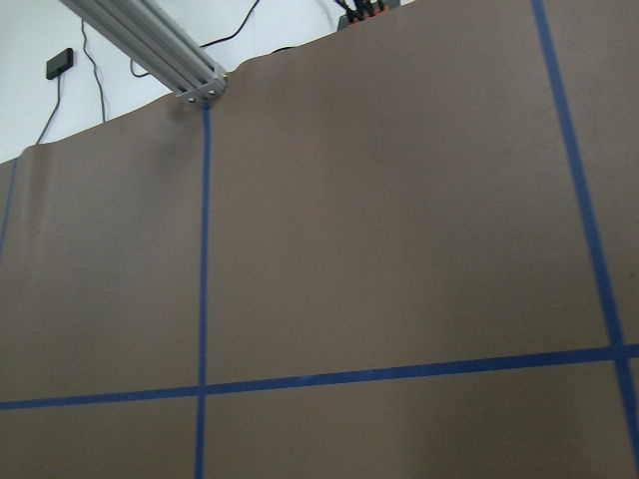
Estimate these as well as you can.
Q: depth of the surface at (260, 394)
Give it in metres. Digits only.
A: 0.429
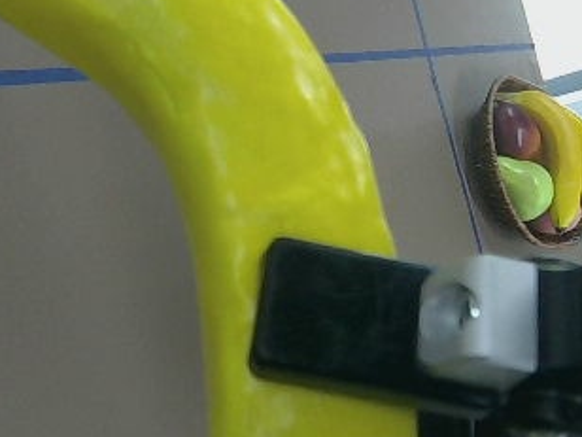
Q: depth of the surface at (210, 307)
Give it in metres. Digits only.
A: 0.166
